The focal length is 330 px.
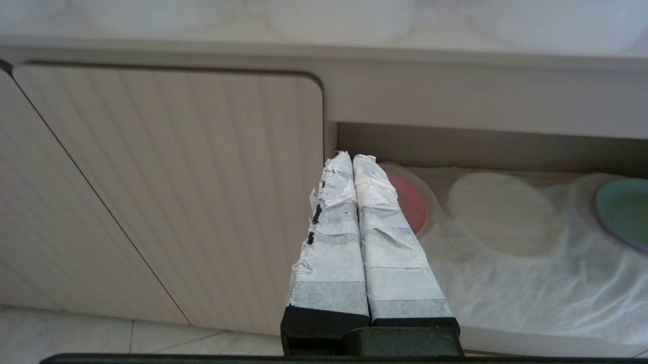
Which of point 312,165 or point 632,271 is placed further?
point 632,271

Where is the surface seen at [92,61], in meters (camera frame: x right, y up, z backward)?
(-0.290, 0.155, -0.409)

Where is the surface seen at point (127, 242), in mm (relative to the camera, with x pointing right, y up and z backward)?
(-419, -120, -699)

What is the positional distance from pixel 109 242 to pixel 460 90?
739 mm

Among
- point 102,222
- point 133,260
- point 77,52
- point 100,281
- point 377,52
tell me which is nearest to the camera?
point 377,52

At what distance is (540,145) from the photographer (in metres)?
0.87

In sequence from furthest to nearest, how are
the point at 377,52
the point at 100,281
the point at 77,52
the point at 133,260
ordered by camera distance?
1. the point at 100,281
2. the point at 133,260
3. the point at 77,52
4. the point at 377,52

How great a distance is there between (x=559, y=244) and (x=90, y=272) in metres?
1.10

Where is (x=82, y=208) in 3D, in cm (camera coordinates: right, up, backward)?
(-46.5, -4.3, -62.9)

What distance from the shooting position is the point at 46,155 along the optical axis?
1.742ft

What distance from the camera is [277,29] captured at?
1.303 ft

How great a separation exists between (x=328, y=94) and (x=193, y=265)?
52.6 centimetres

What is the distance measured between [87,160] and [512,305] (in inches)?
34.48

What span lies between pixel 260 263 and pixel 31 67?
48.2cm

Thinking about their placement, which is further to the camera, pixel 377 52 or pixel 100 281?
pixel 100 281

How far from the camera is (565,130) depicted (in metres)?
0.42

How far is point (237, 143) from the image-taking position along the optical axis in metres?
0.47

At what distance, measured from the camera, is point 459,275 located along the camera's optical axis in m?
0.70

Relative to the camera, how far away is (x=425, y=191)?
81.4cm

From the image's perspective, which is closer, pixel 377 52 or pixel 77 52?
pixel 377 52

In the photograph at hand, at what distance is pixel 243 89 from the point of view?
1.336 ft

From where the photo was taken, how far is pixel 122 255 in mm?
742

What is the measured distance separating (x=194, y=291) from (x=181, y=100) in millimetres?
568
